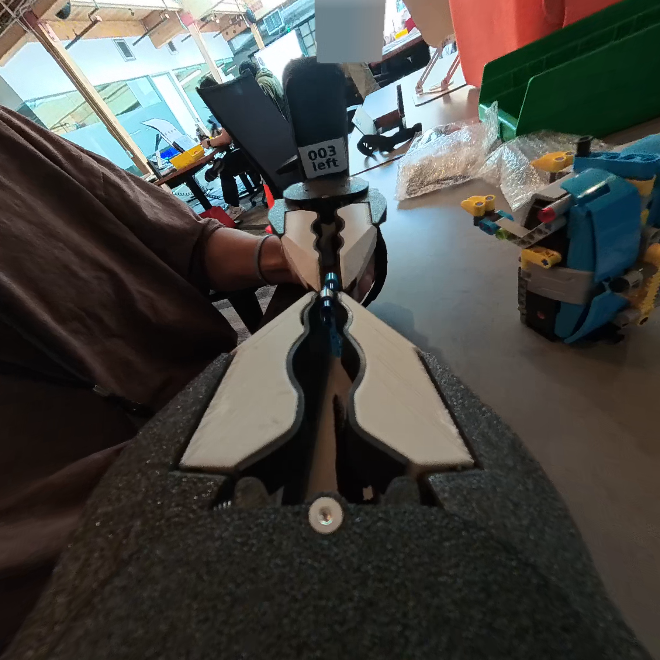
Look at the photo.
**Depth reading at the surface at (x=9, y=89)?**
I'd say 445.8 cm.

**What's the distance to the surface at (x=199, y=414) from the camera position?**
7.5 cm, roughly.

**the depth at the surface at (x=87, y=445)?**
The camera is 27.2 cm from the surface at (x=87, y=445).

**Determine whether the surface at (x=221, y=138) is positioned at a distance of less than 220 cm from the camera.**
no

